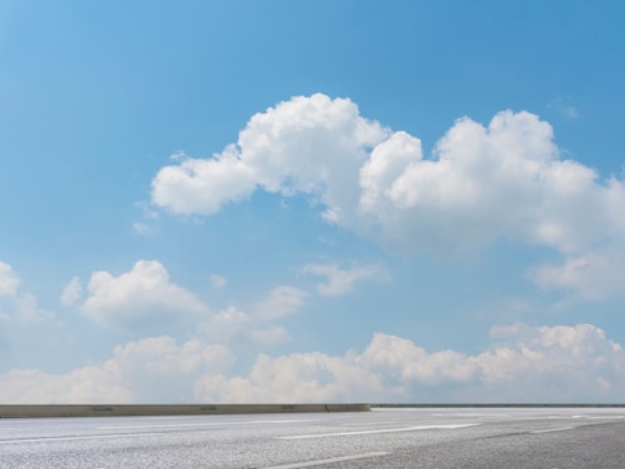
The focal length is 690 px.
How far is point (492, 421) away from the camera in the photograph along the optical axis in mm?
17384

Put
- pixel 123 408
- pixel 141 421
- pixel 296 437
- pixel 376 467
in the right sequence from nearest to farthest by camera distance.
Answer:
pixel 376 467
pixel 296 437
pixel 141 421
pixel 123 408

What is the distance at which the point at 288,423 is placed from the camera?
53.9 ft

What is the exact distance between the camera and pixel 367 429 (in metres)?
12.9

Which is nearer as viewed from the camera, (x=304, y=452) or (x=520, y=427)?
(x=304, y=452)

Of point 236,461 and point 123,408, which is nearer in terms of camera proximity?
point 236,461

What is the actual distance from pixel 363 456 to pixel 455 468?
4.09ft

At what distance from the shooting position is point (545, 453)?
8.47 meters

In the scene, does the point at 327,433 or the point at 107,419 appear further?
the point at 107,419

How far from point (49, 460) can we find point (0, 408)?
20306 mm

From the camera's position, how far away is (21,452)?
8275mm

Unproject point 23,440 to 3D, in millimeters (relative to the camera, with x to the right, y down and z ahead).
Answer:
(-4237, 3024, 10295)

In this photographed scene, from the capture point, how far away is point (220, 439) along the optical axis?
1044 cm

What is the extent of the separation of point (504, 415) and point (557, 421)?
6.73 meters

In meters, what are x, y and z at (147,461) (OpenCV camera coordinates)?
(-1.73, 2.39, 7.31)

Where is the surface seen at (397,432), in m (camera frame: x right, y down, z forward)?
(1.52, 3.52, 12.13)

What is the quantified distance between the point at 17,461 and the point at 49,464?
1.64 ft

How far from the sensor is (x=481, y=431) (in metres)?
12.8

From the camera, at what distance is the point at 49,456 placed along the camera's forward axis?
25.5ft

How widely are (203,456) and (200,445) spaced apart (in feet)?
4.86

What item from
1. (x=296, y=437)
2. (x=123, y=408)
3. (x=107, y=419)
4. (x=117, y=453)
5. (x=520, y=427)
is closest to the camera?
(x=117, y=453)

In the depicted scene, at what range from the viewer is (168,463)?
7181mm

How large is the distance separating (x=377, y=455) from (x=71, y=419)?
1857 cm
